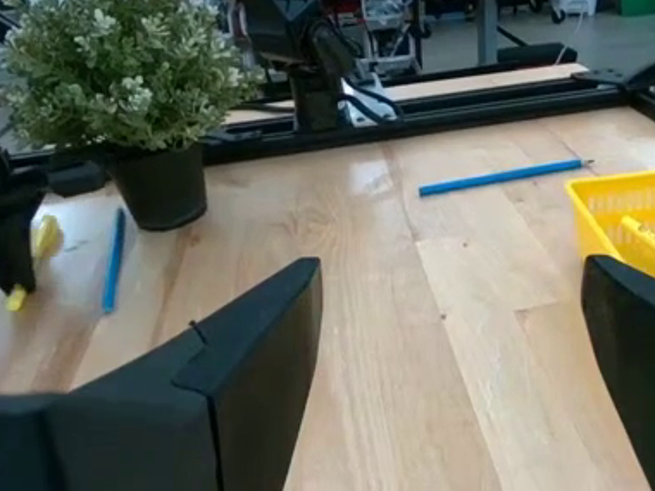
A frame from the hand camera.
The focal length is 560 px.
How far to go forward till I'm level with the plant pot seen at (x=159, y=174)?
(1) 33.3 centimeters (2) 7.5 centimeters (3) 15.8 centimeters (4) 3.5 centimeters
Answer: 1
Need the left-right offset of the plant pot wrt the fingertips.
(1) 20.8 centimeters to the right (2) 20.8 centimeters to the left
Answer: 2
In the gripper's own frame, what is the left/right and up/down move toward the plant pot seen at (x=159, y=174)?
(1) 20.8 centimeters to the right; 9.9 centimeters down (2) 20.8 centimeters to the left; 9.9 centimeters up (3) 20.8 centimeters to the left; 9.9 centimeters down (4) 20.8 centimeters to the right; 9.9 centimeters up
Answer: 3
